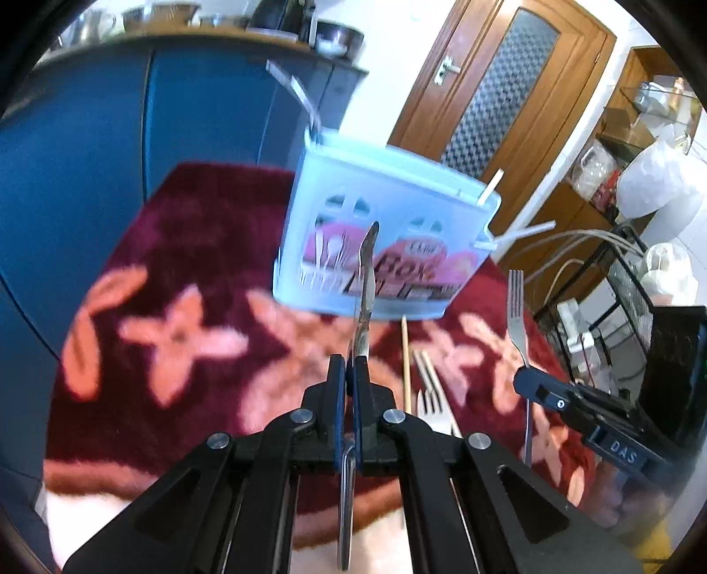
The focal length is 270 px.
Operator: Which is nearest the camera out of the spot at (433, 200) and the steel peeler near (366, 282)?
Robot: Should be the steel peeler near (366, 282).
Operator: Please report the distance between the lens and the spot at (216, 182). (in centimeters) Round it.
Robot: Its depth is about 33cm.
Operator: Tell me how far into the scene the spot at (306, 191) sits, measured from the camera. (in centimeters) Round it.
Robot: Approximately 17cm.
Operator: Range to the spot at (151, 354)? (in centimeters) Round it.
Robot: 15cm, roughly.
Operator: What's the camera's distance to the spot at (431, 409)? (in centimeters) Round it.
Robot: Its depth is about 19cm.
